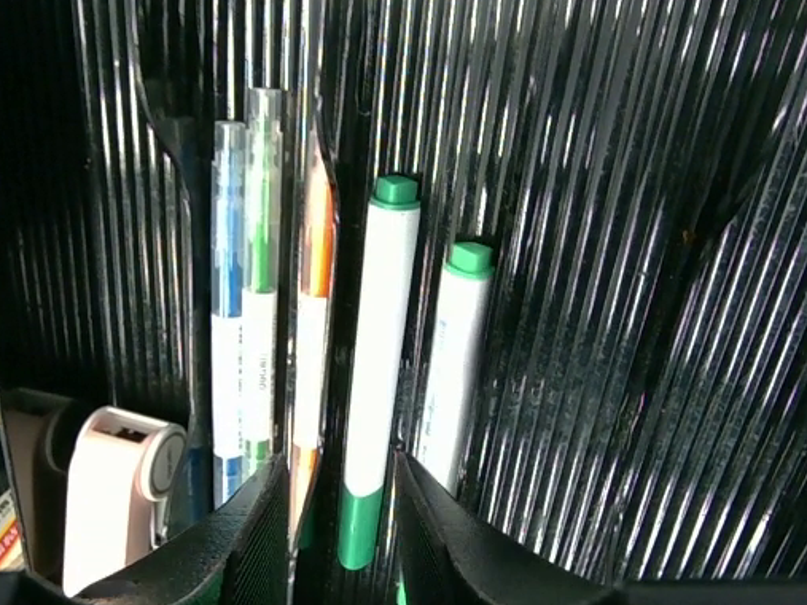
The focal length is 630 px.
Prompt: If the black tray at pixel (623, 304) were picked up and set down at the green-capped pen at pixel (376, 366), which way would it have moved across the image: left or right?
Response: left

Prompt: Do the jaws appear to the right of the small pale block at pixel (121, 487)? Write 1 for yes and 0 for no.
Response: 1

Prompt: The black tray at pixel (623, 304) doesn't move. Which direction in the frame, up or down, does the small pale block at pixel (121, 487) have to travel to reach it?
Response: up

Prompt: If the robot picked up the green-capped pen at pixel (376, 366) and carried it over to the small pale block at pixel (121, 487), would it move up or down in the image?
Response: down

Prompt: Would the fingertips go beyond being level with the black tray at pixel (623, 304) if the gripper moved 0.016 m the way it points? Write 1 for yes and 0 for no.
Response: 0

